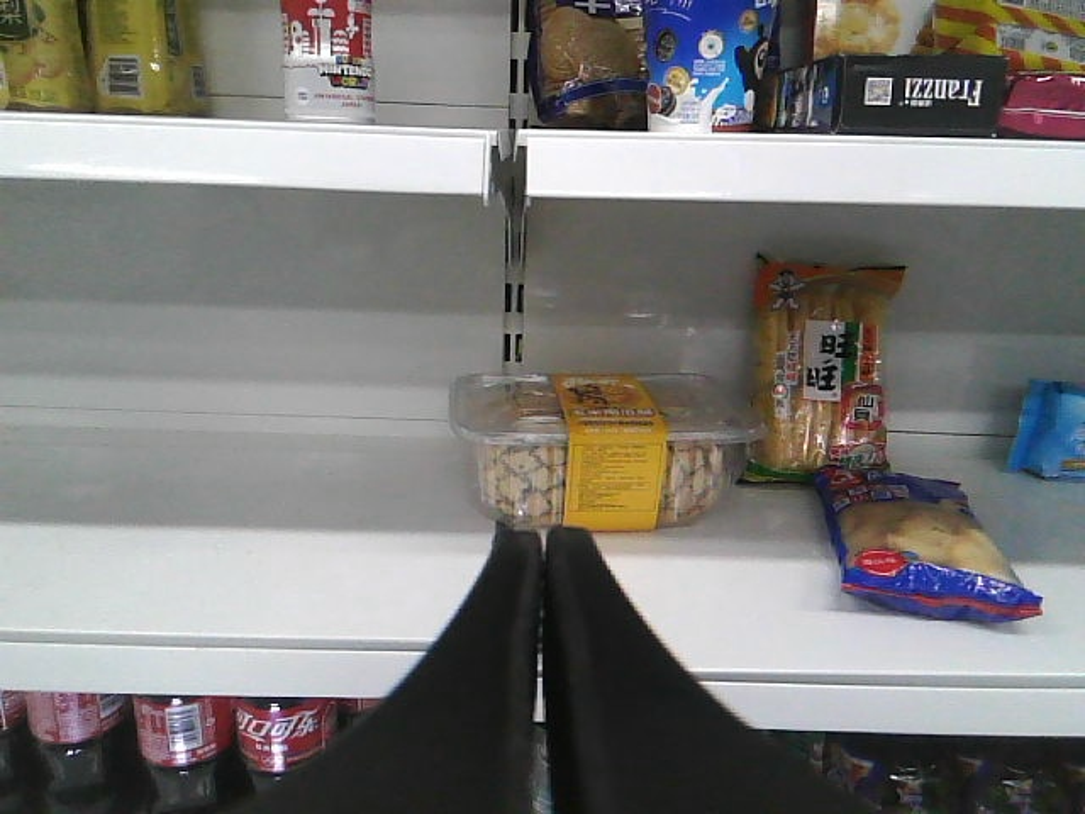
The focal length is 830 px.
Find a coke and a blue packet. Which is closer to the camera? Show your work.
Coke: at (283, 733), depth ≈ 66.0 cm
Blue packet: at (1048, 445), depth ≈ 74.8 cm
Comparison: 66.0 < 74.8
Closer to the camera: coke
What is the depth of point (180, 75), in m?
0.646
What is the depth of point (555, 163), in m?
0.390
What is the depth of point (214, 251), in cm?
77.6
